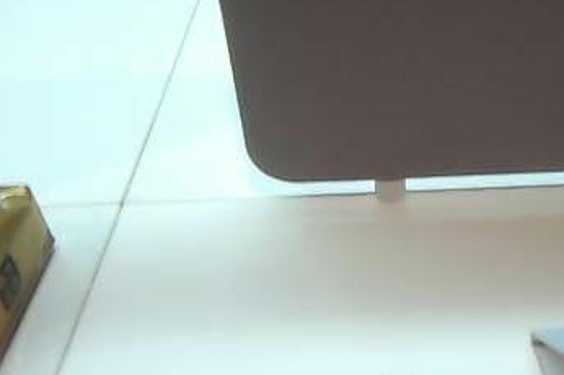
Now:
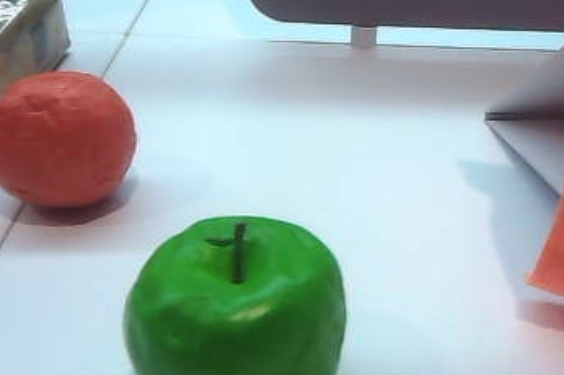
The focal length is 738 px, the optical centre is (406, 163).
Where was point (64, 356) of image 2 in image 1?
out of view
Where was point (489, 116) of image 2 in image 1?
[537, 342]
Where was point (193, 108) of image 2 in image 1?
[186, 348]
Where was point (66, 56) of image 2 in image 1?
[49, 259]
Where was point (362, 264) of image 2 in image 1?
out of view
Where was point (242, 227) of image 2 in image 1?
out of view
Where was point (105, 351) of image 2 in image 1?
out of view
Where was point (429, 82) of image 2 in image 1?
[466, 267]
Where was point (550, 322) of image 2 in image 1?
out of view
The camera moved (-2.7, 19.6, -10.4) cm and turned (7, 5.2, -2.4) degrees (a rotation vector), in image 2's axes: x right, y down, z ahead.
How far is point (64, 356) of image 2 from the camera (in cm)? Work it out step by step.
Same point in image 1: out of view, so can't triangulate
Depth by eye: about 31.1 cm
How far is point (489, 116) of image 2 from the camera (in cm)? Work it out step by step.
Same point in image 1: (537, 342)
Lens distortion: small
Without the rotation = (537, 342) rotated by (-7, -5.2, 2.4) degrees = (463, 442)
Disparity in y = 442 - 116 = 326 px
Pixels from centre = 442 - 163 = 279 px
Depth = (focal length * move down - pixels from centre * move ahead) / disparity = (738 * 19.6 - 279 * (-10.4)) / 326 = (14464.8 - (-2901.6)) / 326 = 17366.4 / 326 = 53.3 cm
